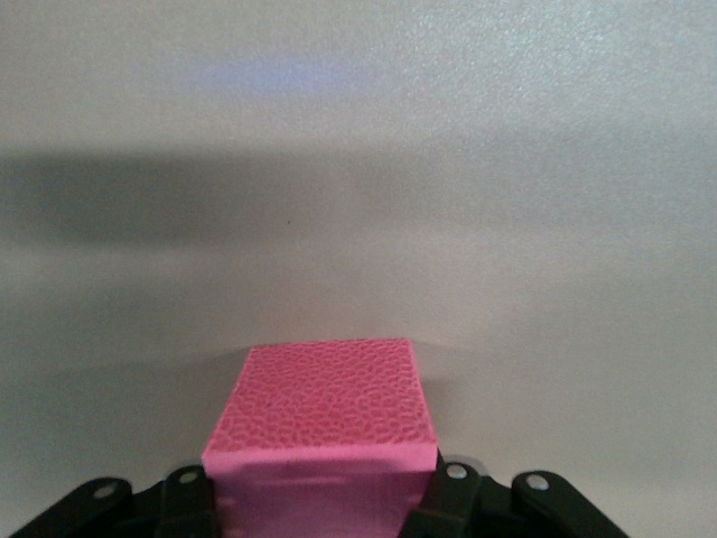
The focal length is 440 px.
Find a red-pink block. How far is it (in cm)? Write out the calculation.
Pixel: (322, 451)
Opposite edges: (210, 438), (435, 438)
Apparent size = 435 - 210 = 225 px
Physical size ~ 5.9 cm
Distance from the camera = focal length * physical size / apparent size = 440 * 5.9 / 225 = 11.5 cm
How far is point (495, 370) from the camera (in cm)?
16.8
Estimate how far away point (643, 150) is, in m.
0.141
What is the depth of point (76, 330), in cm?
15.9
